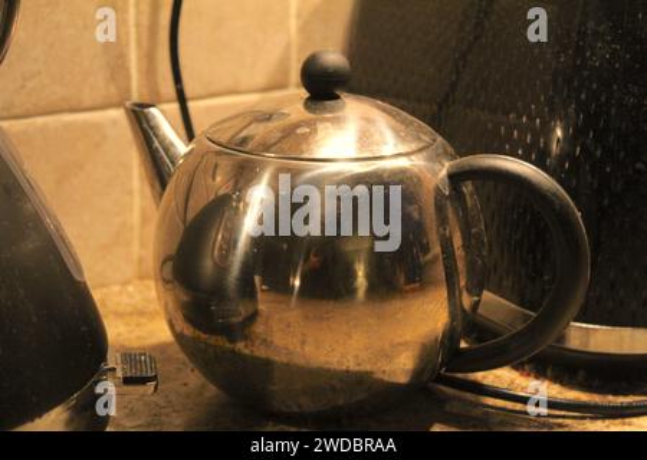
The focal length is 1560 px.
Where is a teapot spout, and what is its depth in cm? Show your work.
Position in the image: (155, 144)
Endpoints: (144, 104), (158, 201)
Apparent span = sqrt((158 - 144)**2 + (201 - 104)**2) = 98 px
Real span ~ 5.3 cm
Distance = focal length * real span / apparent span = 1560 * 5.3 / 98 = 84.4 cm
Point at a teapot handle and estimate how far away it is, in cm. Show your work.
Position in the image: (560, 236)
Endpoints: (508, 158), (528, 357)
Apparent span = sqrt((528 - 508)**2 + (357 - 158)**2) = 200 px
Real span ~ 9.7 cm
Distance = focal length * real span / apparent span = 1560 * 9.7 / 200 = 75.7 cm
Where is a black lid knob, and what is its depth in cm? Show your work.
Position in the image: (325, 75)
Endpoints: (308, 91), (344, 56)
Apparent span = sqrt((344 - 308)**2 + (91 - 56)**2) = 50 px
Real span ~ 2.5 cm
Distance = focal length * real span / apparent span = 1560 * 2.5 / 50 = 78.0 cm
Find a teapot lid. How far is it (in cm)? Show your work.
Position in the image: (324, 121)
Endpoints: (206, 132), (424, 124)
Apparent span = sqrt((424 - 206)**2 + (132 - 124)**2) = 218 px
Real span ~ 10.8 cm
Distance = focal length * real span / apparent span = 1560 * 10.8 / 218 = 77.3 cm
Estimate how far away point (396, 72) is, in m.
0.912
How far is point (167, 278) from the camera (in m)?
0.778
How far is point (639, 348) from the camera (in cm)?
84.2
